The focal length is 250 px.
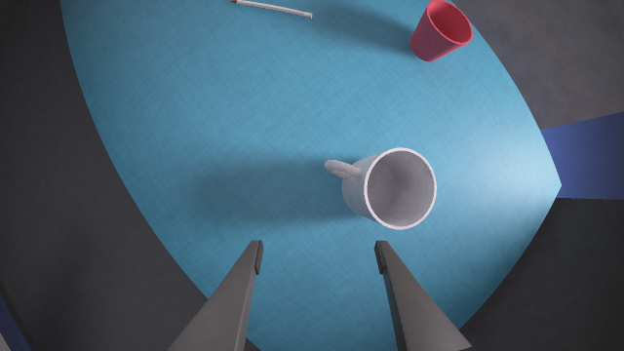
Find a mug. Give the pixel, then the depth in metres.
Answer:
[389,187], 0.345 metres

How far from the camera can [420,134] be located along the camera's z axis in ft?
1.168

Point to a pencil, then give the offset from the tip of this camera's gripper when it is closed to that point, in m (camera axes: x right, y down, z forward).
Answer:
(273,8), offset (-0.067, -0.313, 0.196)

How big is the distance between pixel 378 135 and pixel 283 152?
0.460 ft

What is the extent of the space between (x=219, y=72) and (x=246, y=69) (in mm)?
41

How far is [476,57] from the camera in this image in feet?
1.228

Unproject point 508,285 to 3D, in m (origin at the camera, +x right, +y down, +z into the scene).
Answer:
(0.432, 0.241, 0.387)

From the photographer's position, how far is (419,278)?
0.349m

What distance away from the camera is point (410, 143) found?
0.354 m

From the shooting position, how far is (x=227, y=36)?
1.103 feet

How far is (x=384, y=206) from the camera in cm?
34.3

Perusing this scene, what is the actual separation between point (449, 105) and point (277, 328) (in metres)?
0.454

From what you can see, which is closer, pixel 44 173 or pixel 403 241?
pixel 44 173

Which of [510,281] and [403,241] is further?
[510,281]

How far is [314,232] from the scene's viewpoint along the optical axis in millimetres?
338

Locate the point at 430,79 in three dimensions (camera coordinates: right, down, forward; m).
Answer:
(0.198, -0.161, 0.362)

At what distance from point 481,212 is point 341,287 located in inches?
10.75

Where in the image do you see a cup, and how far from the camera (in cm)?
(448, 23), 31.2 cm

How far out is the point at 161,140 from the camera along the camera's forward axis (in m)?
0.323

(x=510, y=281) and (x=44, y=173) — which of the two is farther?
(x=510, y=281)
